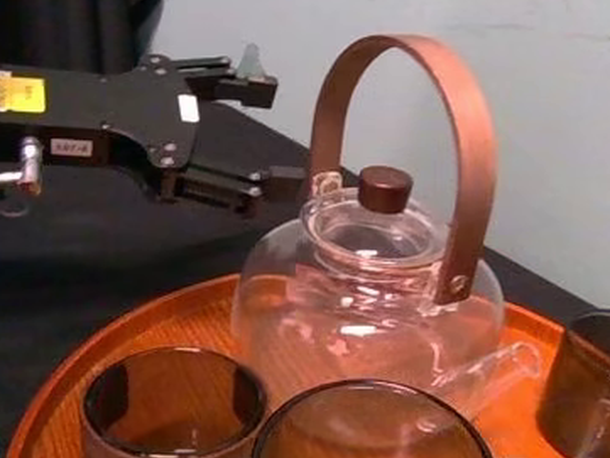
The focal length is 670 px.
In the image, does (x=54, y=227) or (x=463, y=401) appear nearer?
(x=463, y=401)

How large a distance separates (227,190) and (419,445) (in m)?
0.178

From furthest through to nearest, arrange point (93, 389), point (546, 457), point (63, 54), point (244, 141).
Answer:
point (63, 54) > point (244, 141) > point (546, 457) > point (93, 389)

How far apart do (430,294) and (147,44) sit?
2.913ft

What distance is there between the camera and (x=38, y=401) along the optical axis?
0.321m

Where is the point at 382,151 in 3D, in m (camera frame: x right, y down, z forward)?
(0.079, -0.077, 0.675)

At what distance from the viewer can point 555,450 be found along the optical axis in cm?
33.5

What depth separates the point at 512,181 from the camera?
55.0 cm

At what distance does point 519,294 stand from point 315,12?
0.387 metres

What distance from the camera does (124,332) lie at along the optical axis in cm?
38.6

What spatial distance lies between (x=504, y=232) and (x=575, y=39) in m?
0.165

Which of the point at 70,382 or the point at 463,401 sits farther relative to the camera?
the point at 70,382

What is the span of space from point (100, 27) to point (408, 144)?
0.568 meters

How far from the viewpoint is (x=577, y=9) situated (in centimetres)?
47.9

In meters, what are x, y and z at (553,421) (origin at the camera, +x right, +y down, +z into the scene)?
(0.131, 0.102, 0.336)

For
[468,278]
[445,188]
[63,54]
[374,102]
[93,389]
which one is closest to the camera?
[93,389]

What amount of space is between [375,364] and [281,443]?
12.3cm

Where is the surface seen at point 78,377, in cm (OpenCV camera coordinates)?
(-11.8, 7.8, 35.1)

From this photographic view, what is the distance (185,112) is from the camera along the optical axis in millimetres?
356

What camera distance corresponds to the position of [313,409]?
0.189 m

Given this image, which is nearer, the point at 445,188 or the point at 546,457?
the point at 546,457

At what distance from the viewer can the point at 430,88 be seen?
0.608 metres

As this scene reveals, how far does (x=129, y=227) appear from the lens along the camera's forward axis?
543 millimetres
